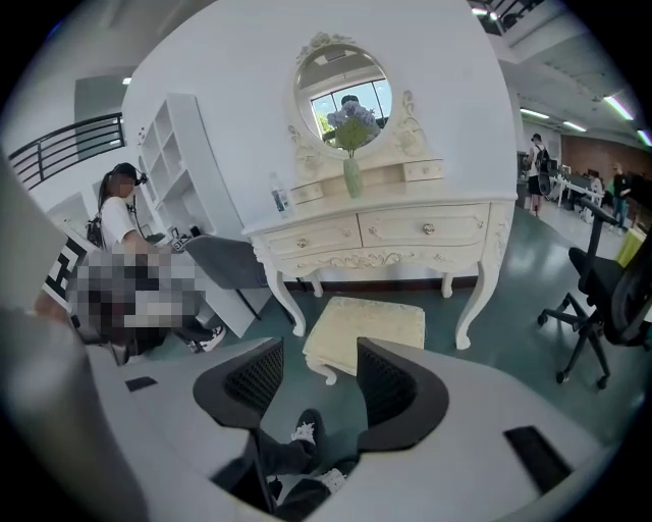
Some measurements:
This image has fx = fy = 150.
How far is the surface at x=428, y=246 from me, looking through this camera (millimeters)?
~409 mm

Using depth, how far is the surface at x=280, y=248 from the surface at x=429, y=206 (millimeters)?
~512 mm

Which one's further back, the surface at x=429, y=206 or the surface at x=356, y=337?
the surface at x=356, y=337

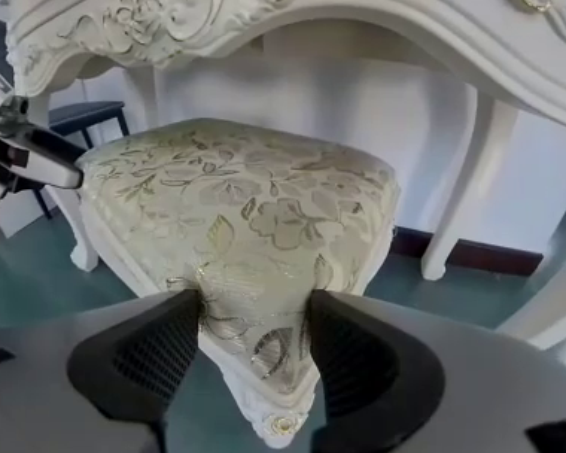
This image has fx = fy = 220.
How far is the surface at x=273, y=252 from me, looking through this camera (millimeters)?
~115 mm

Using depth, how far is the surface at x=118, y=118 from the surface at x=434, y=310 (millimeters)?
~1155 mm

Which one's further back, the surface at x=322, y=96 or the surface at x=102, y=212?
the surface at x=322, y=96

